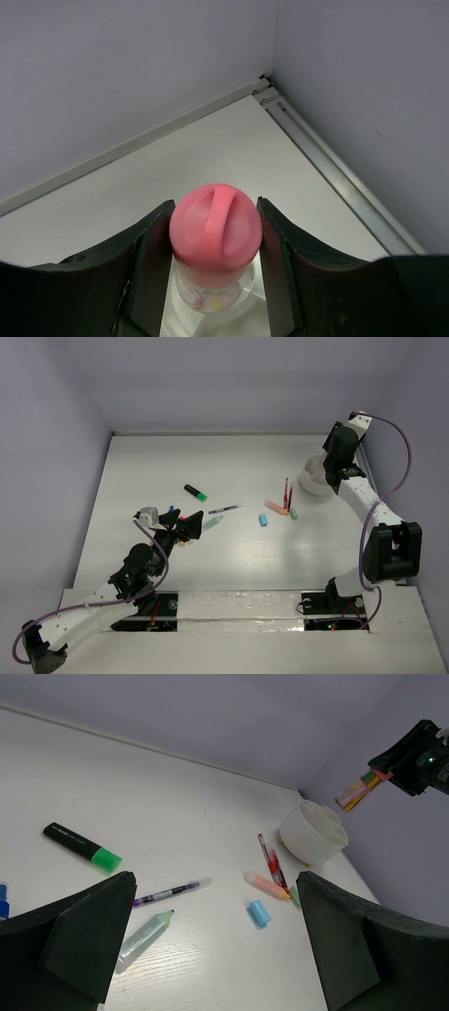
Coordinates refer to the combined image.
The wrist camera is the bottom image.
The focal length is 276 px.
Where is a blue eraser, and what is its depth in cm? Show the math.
Position in the image: (259, 913)
Endpoints: (253, 902), (266, 925)
Span in the image = sqrt((266 - 253)^2 + (925 - 902)^2) = 26 px
Actual span ≈ 4.6 cm
Depth = focal length * actual span / span in the image = 276 * 4.6 / 26 = 48.8 cm
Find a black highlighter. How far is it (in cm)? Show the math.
Position in the image: (81, 845)
Endpoints: (47, 826), (117, 866)
Span in the image = sqrt((117 - 47)^2 + (866 - 826)^2) = 81 px
Actual span ≈ 10.5 cm
Depth = focal length * actual span / span in the image = 276 * 10.5 / 81 = 35.8 cm
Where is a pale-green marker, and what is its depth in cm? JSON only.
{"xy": [144, 932], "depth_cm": 33.7}
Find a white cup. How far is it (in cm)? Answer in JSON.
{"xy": [302, 842], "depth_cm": 61.5}
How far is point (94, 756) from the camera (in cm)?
52.5
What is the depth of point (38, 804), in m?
0.389
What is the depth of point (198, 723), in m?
0.677
